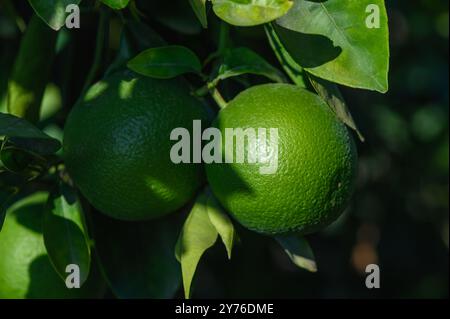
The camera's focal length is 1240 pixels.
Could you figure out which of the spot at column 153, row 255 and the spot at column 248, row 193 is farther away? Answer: The spot at column 153, row 255.
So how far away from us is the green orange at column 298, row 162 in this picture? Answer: 576 mm.
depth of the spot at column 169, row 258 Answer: 678 mm.
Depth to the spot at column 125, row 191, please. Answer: 597 mm.
